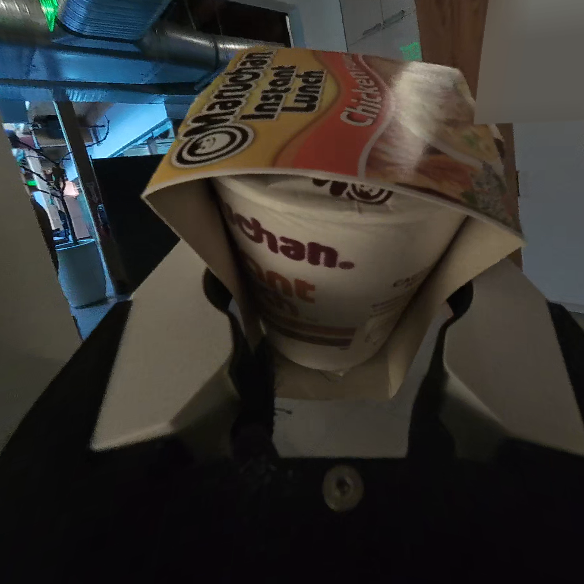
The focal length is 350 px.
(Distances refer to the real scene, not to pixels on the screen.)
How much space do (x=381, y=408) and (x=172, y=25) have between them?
400.8cm

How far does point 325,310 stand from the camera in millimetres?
103

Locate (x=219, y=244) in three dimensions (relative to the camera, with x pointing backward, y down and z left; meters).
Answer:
(-0.095, -0.013, 0.019)

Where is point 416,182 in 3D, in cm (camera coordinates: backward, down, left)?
(-6.3, -2.1, -2.4)

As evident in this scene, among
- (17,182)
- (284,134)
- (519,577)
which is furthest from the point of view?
(17,182)

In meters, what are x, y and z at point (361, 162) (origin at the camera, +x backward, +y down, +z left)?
(-0.065, -0.026, -0.014)

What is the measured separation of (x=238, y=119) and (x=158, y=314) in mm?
50

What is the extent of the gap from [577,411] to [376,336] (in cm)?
6.5

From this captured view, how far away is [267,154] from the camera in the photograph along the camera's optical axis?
67 millimetres

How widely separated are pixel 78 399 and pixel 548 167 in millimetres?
2541

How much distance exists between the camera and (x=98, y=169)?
13.499ft

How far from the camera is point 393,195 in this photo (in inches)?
2.67

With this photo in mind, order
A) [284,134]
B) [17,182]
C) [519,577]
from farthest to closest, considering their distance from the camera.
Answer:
[17,182] → [284,134] → [519,577]

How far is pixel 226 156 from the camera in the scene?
6.9cm

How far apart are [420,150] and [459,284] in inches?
1.57

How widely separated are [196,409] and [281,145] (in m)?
0.053

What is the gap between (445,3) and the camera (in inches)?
30.87

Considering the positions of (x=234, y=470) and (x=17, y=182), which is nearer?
(x=234, y=470)

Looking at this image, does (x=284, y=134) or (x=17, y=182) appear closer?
(x=284, y=134)

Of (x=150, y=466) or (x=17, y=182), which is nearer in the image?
(x=150, y=466)

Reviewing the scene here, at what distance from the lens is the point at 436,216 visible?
73 mm

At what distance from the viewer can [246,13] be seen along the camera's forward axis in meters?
4.330

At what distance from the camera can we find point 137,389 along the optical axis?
0.245 ft
